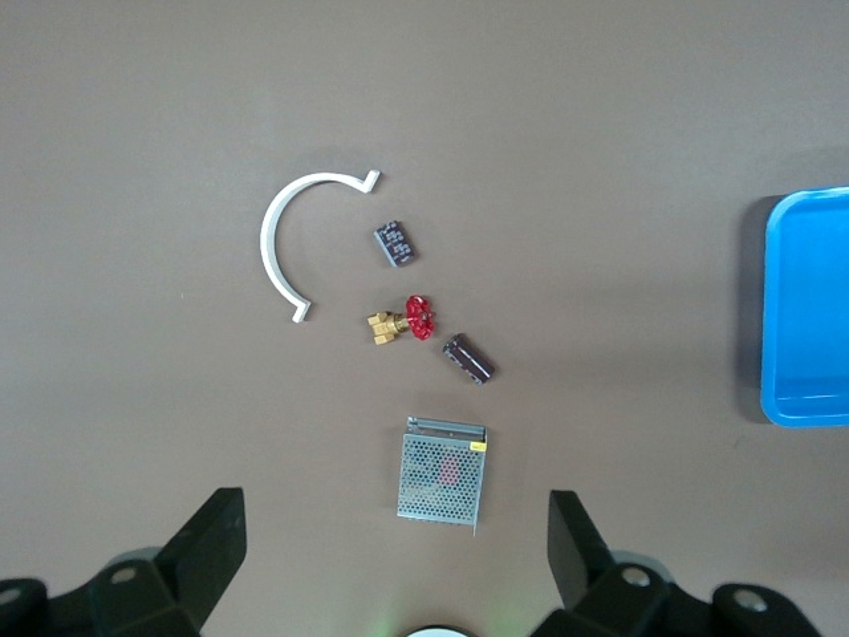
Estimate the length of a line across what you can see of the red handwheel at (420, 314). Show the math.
True size ~ 4.9 cm
Endpoints: (420, 296), (420, 339)
Size in pixels = 339 - 296 = 43 px
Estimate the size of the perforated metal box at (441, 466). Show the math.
True size ~ 12.3 cm
Endpoints: (435, 521), (447, 422)
Size in pixels = sqrt((447 - 435)**2 + (521 - 422)**2) = 100 px
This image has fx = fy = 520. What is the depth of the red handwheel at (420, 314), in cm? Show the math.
Distance = focal length * true size / size in pixels = 520 * 4.9 / 43 = 59.3 cm
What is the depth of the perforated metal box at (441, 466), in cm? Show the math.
Distance = focal length * true size / size in pixels = 520 * 12.3 / 100 = 64.0 cm
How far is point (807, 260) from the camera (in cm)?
56.9
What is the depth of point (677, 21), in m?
0.54
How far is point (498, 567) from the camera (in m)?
0.68
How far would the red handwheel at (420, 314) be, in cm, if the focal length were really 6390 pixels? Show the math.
Distance = focal length * true size / size in pixels = 6390 * 4.9 / 43 = 728.2 cm
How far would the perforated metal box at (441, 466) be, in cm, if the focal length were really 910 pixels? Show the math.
Distance = focal length * true size / size in pixels = 910 * 12.3 / 100 = 111.9 cm
